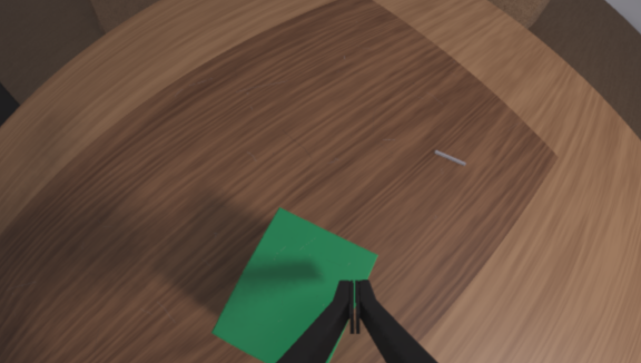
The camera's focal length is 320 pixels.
Question: Taking depth into account, what's the distance between the box at (288, 286) and the spot at pixel (53, 349)? Reply in plain English.
Answer: My estimate is 0.250 m.

Question: From the camera's viewpoint, is the spot at pixel (160, 61) closer in than the box at (288, 286)? Answer yes or no.
Answer: No.

Question: What's the range from the camera to the spot at pixel (548, 188)? Reply in plain English.
Answer: I'd estimate 0.287 m.

Question: What's the length of the vector from the spot at pixel (257, 205) to the spot at pixel (548, 188)? Reply in plain English.
Answer: About 0.299 m.

Question: What is the depth separation between the spot at pixel (321, 305) and the spot at pixel (257, 205), the farther of the two? Reply in plain English.
Answer: Depth difference is 0.106 m.

